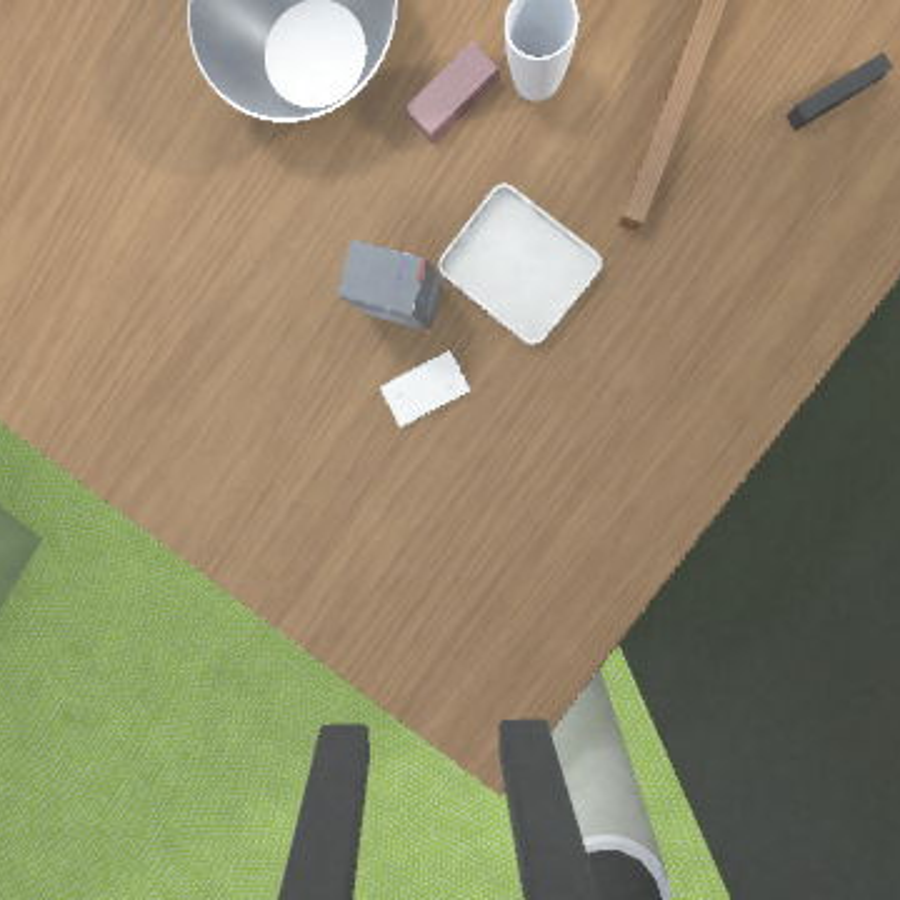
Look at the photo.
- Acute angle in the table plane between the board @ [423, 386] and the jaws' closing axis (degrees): 25
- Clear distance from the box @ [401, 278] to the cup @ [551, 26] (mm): 144
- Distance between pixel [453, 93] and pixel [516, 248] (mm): 120
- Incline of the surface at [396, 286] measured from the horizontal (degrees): 0
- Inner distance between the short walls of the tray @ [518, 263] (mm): 95
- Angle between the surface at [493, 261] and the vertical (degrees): 90
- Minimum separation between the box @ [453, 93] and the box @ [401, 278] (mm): 100
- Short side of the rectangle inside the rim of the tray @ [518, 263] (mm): 77
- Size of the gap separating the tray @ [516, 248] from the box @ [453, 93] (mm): 60
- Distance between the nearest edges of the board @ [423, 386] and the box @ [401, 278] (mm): 20
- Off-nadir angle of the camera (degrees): 7
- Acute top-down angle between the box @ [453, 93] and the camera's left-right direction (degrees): 42
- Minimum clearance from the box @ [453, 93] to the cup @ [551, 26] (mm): 8
